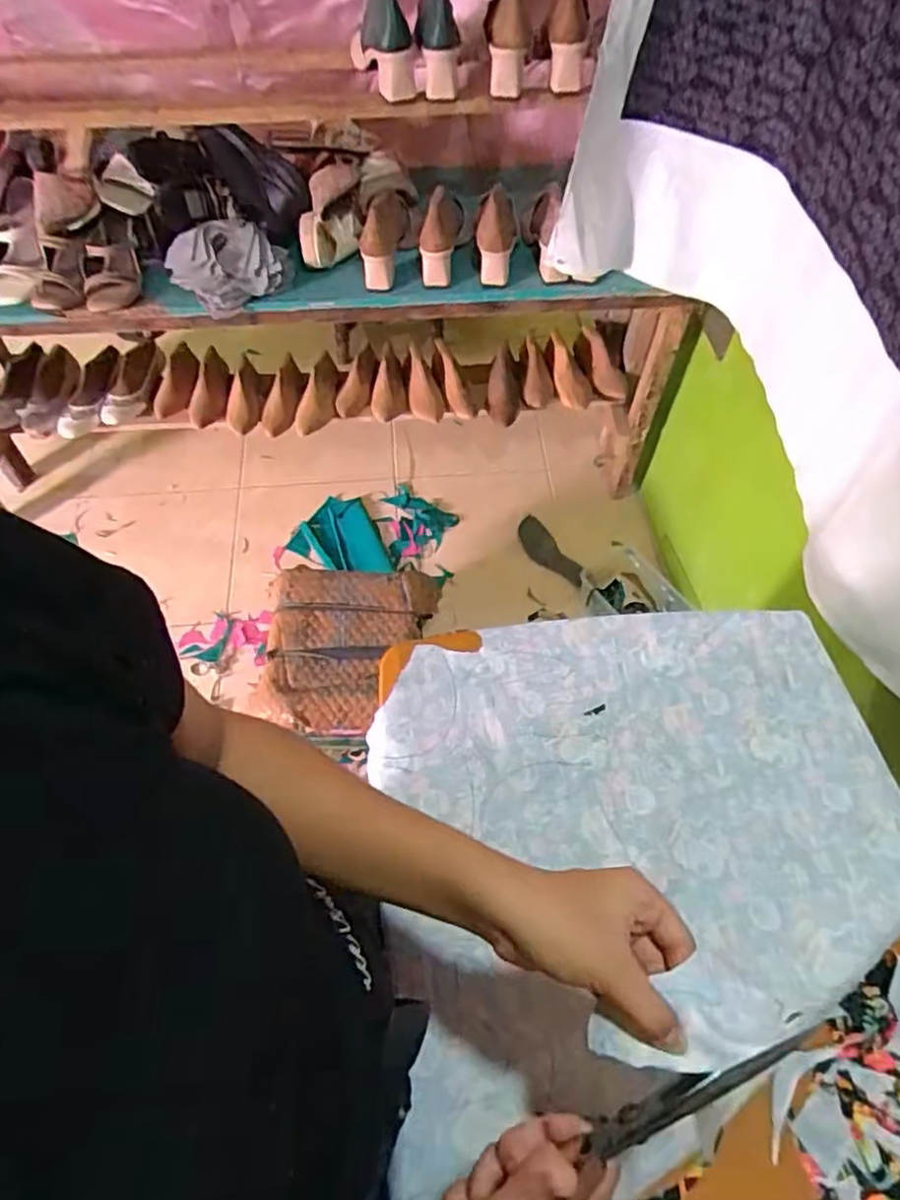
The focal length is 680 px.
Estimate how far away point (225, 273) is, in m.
1.139
